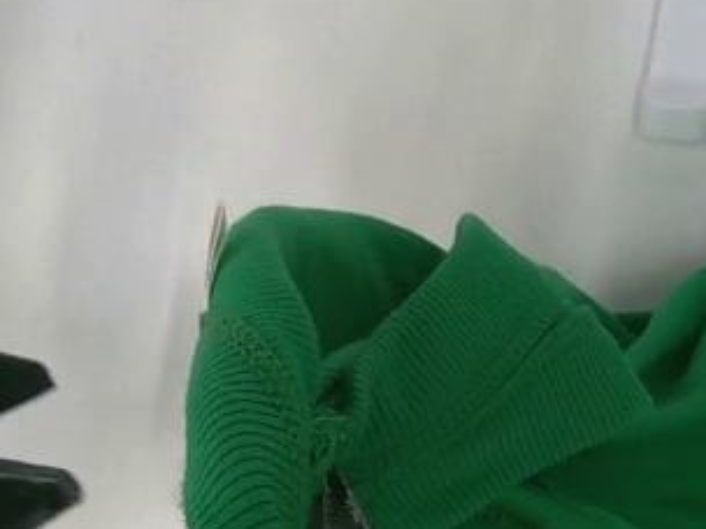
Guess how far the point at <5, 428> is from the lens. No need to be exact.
50 centimetres.
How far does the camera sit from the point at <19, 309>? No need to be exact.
50 centimetres.
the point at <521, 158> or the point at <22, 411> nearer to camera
The point at <521, 158>.
